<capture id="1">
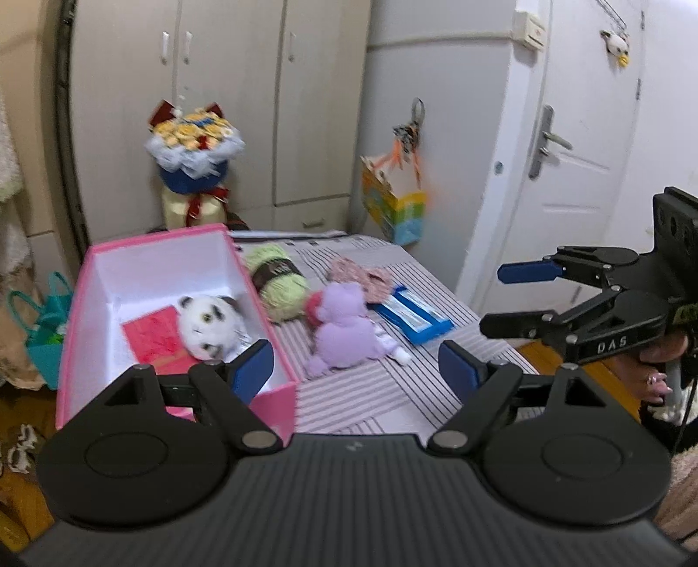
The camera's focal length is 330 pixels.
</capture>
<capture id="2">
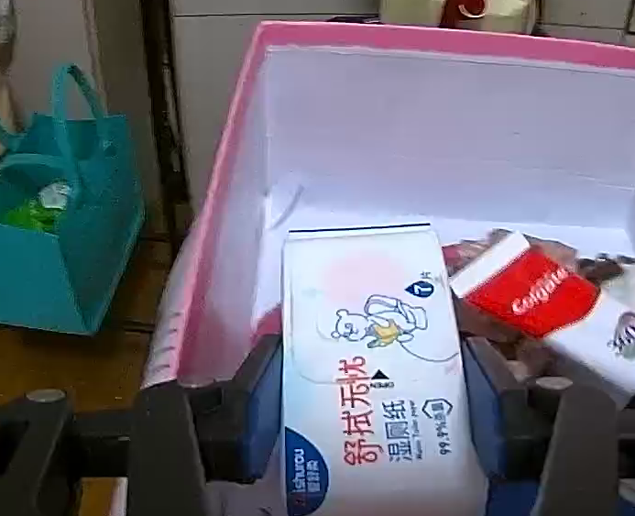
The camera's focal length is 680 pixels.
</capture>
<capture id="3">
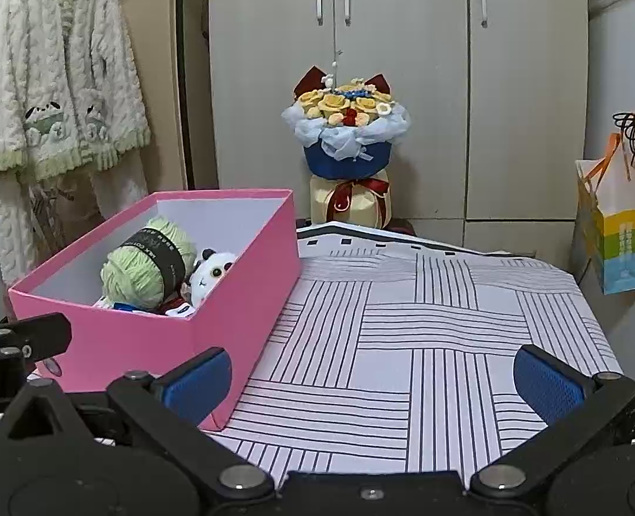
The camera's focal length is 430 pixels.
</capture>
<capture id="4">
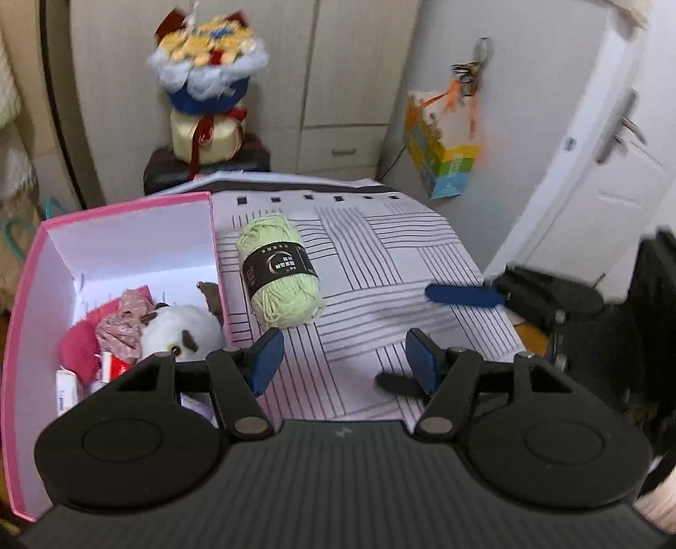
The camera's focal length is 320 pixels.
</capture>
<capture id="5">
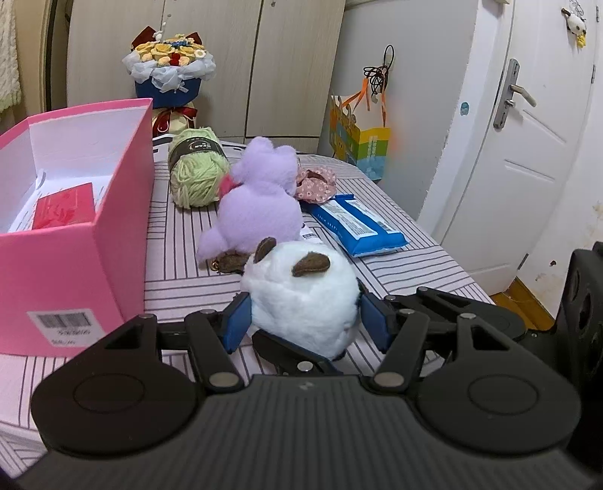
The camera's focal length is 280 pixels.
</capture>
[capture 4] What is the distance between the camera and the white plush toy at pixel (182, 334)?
22.5 centimeters.
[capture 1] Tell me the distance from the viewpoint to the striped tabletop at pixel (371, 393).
36.5 centimeters.
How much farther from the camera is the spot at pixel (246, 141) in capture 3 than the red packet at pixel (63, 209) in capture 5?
95.0 centimeters.
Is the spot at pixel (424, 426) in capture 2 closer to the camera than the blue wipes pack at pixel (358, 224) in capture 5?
Yes.
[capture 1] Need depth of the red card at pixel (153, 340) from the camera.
36.1 centimeters.
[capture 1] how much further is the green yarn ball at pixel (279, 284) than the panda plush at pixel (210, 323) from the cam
9.2 centimeters.
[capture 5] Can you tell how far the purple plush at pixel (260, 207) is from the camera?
22.1 centimeters.
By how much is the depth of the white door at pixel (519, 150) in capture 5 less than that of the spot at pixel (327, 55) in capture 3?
36.0 centimeters.
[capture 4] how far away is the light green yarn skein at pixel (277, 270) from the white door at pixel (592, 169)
77.2 centimeters.
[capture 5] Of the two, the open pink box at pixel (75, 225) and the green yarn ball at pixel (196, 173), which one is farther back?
The green yarn ball.
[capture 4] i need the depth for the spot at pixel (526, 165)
60.8 centimeters.
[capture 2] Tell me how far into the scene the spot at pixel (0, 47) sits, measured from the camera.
104.8 centimeters.
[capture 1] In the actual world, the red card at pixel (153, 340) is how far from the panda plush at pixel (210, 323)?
11.4 centimeters.
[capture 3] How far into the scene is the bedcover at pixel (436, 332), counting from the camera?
43.1 centimeters.
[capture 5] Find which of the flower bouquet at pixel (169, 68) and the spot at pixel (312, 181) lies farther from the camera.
The flower bouquet at pixel (169, 68).
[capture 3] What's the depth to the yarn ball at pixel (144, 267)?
40.7 centimeters.
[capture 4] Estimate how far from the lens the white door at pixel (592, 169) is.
57.3 centimeters.
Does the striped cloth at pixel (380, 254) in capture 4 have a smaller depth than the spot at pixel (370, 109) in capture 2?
No.
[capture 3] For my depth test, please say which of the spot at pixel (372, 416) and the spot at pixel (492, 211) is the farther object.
The spot at pixel (492, 211).
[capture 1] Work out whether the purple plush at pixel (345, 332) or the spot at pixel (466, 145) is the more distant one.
The spot at pixel (466, 145).
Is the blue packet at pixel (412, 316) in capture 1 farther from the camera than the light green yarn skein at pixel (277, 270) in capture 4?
Yes.
